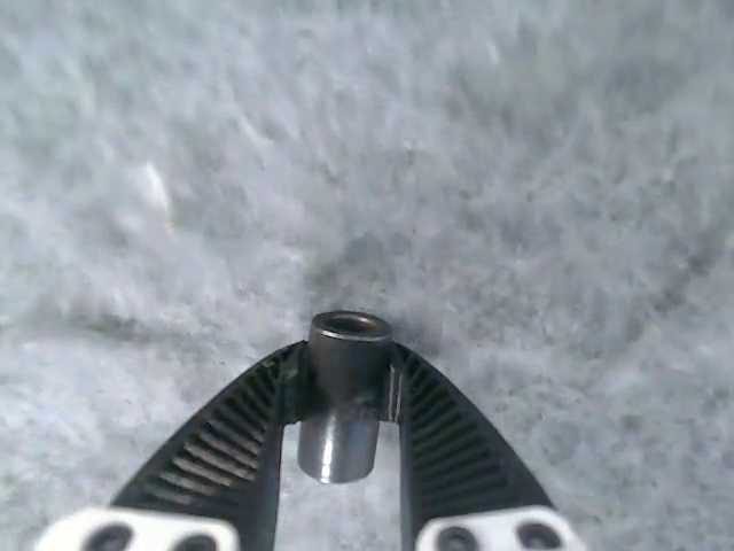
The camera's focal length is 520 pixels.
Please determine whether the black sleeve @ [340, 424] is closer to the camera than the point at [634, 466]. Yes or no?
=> yes
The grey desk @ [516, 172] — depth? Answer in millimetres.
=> The depth is 108 millimetres.
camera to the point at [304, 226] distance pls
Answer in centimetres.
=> Roughly 11.4 centimetres.
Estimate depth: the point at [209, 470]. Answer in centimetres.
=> Estimated at 8.5 centimetres.
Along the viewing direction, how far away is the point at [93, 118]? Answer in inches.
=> Roughly 4.2 inches from the viewpoint.
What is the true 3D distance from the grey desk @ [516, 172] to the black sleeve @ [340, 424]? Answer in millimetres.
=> Estimated: 65 millimetres.
